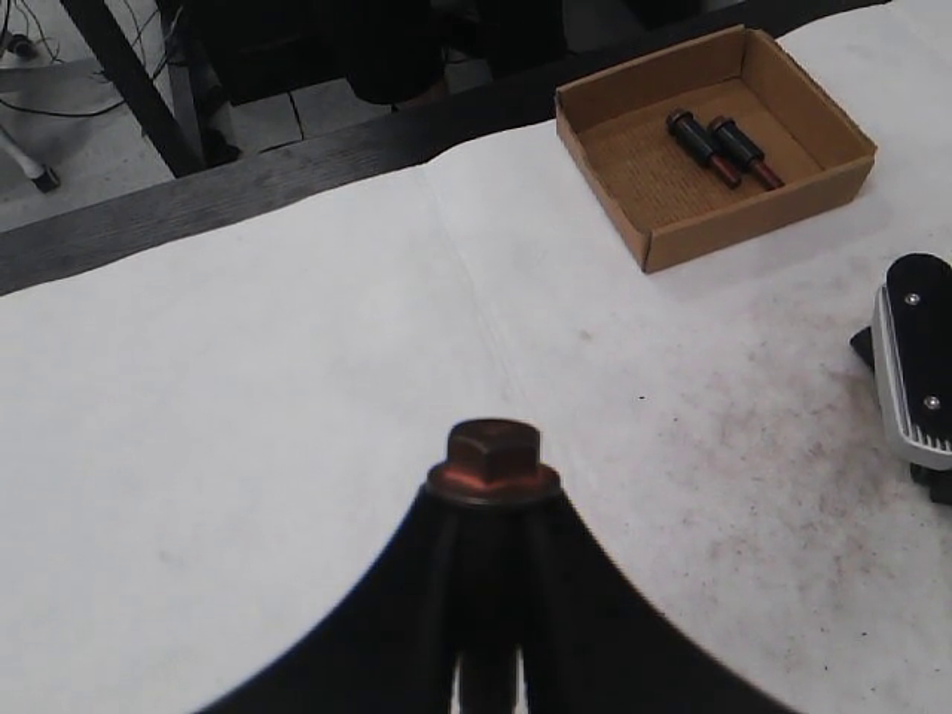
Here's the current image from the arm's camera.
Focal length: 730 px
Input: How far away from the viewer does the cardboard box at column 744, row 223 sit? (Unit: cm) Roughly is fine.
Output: Around 46 cm
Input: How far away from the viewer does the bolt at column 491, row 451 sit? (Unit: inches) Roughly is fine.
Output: Around 4 in
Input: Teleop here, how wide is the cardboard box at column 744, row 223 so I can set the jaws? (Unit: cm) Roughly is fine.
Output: Around 17 cm
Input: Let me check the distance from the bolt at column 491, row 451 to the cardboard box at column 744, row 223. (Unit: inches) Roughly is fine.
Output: Around 16 in
